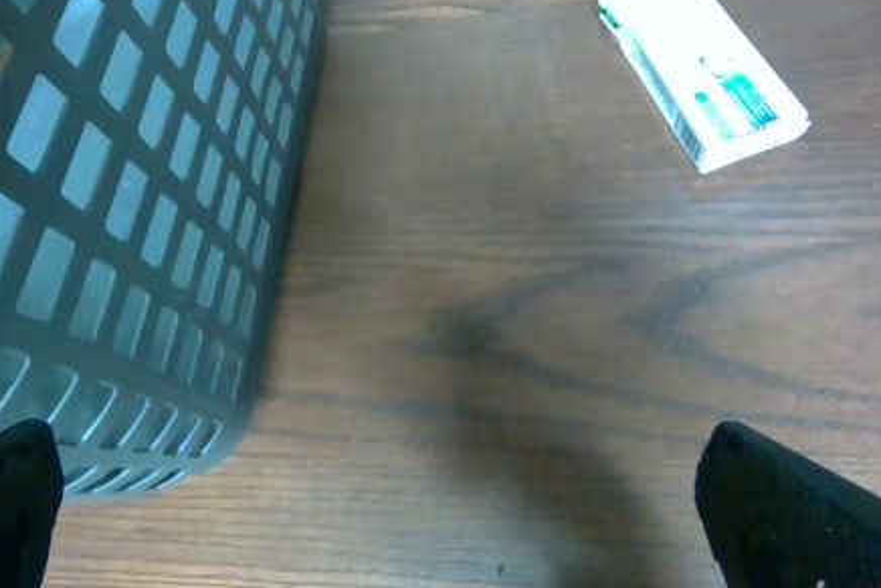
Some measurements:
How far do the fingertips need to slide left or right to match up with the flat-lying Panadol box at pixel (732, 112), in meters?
right by 0.177 meters
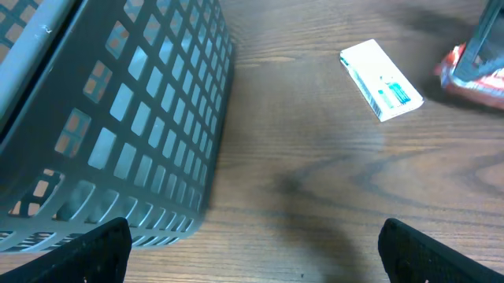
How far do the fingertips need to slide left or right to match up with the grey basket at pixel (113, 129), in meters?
left by 0.089 meters
